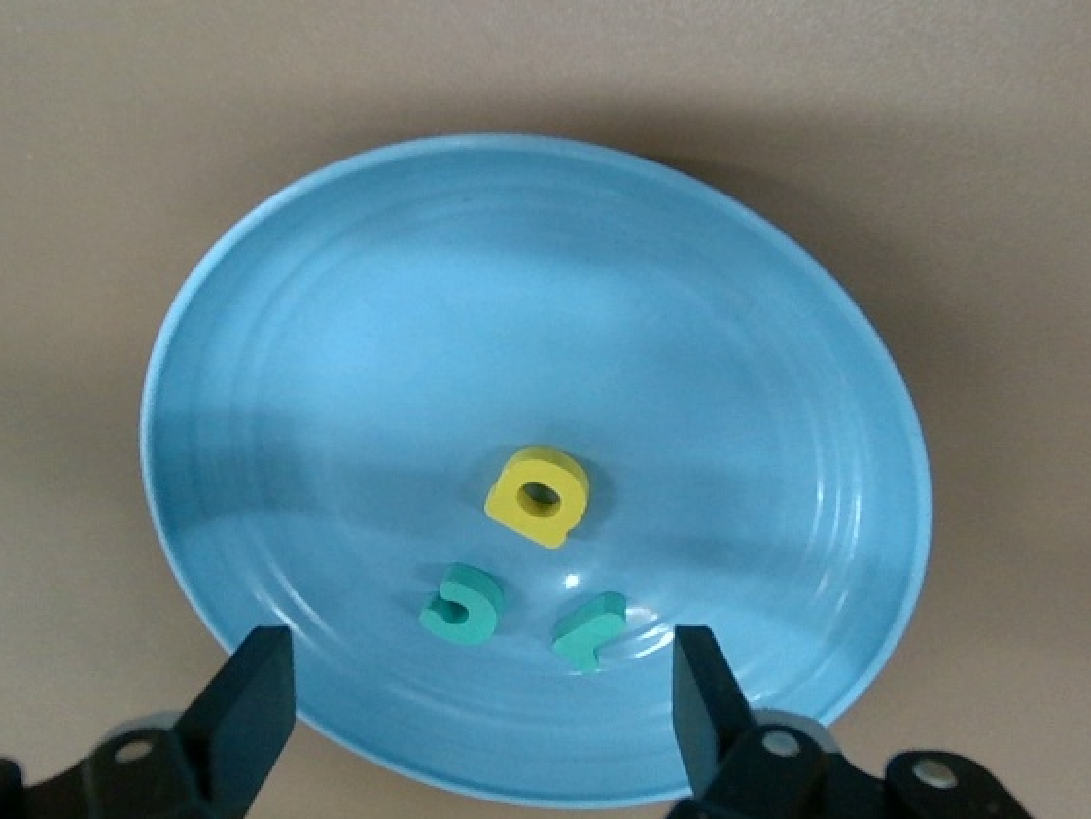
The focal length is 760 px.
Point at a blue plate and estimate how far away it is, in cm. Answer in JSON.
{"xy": [294, 337], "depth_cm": 19.8}
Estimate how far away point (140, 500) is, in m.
0.238
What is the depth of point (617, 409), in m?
0.194
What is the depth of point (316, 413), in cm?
20.8
